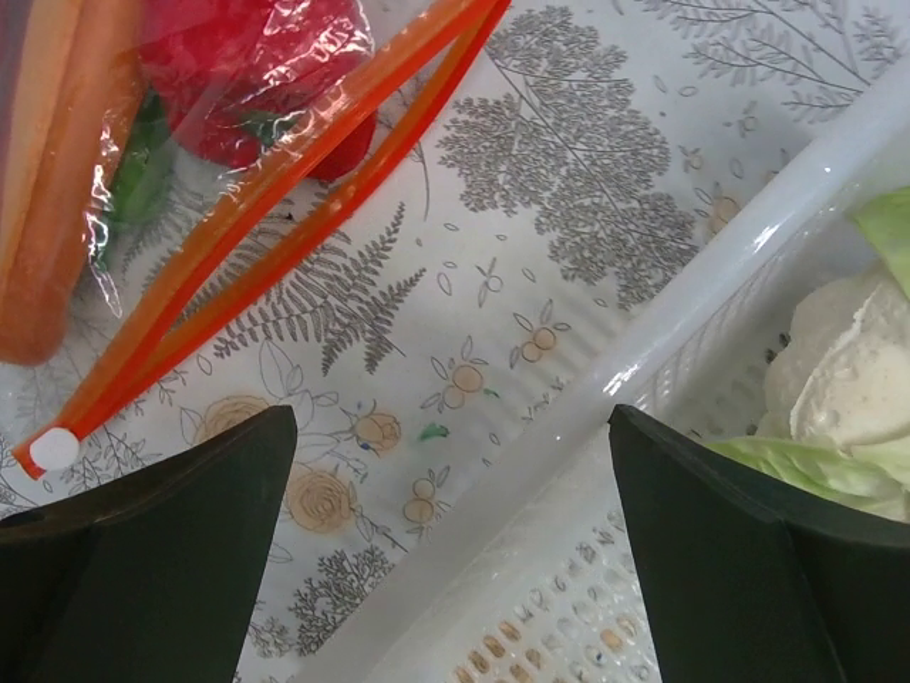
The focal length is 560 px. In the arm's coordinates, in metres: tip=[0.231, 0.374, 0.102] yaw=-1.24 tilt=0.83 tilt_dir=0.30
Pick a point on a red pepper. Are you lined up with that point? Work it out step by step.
Red pepper: pixel (232, 64)
Spot straight below the gripper: (447, 384)
Gap right in the image ≈ -0.066 m
Gap up in the image ≈ 0.105 m
Image right, in the arm's axes = (cos(yaw), sin(yaw)) = (cos(-1.24), sin(-1.24)) = (0.325, -0.946)
Image up, in the arm's axes = (-sin(yaw), cos(yaw)) = (0.946, 0.325)
Move = gap right * image right + gap up * image up = -0.066 * (0.325, -0.946) + 0.105 * (0.946, 0.325) = (0.078, 0.097) m
Goal = tip + move = (0.231, 0.374) + (0.078, 0.097) = (0.309, 0.471) m
Distance to move = sqrt(0.078^2 + 0.097^2) = 0.124 m
Lined up (within 0.02 m)? 0.124 >= 0.02, so no
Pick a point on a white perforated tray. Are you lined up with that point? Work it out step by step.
White perforated tray: pixel (522, 594)
Spot straight below the gripper: (447, 384)
Gap right in the image ≈ 0.033 m
Gap up in the image ≈ -0.091 m
Image right, in the arm's axes = (cos(yaw), sin(yaw)) = (cos(-1.24), sin(-1.24)) = (0.325, -0.946)
Image up, in the arm's axes = (-sin(yaw), cos(yaw)) = (0.946, 0.325)
Move = gap right * image right + gap up * image up = 0.033 * (0.325, -0.946) + (-0.091) * (0.946, 0.325) = (-0.075, -0.061) m
Goal = tip + move = (0.231, 0.374) + (-0.075, -0.061) = (0.156, 0.313) m
Distance to move = sqrt((-0.075)^2 + (-0.061)^2) = 0.097 m
Lined up (within 0.02 m)? 0.097 >= 0.02, so no
